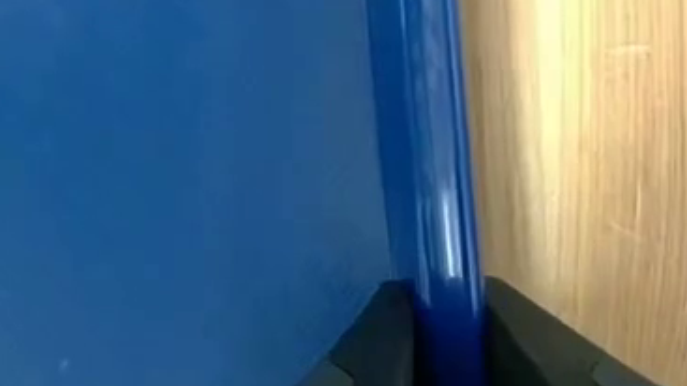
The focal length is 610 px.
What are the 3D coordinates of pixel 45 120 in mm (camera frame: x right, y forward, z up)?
(-56, 119, 14)

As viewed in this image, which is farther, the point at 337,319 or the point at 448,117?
the point at 337,319

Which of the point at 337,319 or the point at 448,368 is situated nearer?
the point at 448,368

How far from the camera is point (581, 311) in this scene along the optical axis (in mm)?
106

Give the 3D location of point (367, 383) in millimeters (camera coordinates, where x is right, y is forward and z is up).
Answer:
(3, 67, -21)

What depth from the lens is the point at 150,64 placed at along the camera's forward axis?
0.117 m

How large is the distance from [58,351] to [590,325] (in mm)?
99

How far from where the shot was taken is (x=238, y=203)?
0.118 meters

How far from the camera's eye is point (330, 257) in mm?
117

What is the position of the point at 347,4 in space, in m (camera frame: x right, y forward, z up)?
(0.001, 0.115, 0.035)

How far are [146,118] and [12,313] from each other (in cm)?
4.5

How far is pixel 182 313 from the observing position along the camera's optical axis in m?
0.118

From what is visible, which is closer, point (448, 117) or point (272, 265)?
point (448, 117)

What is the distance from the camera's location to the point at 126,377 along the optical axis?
0.383ft

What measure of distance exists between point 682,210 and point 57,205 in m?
0.115

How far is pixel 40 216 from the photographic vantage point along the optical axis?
12.0 cm

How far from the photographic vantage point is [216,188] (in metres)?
0.118

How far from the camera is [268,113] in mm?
117

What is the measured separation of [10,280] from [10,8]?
0.168 ft

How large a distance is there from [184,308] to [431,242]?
53 millimetres
